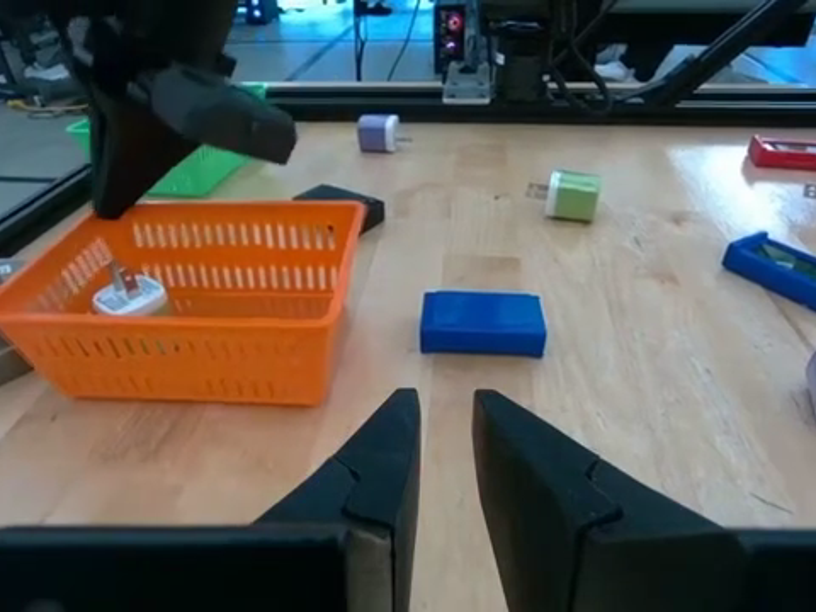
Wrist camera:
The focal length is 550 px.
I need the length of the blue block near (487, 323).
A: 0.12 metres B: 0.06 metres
B
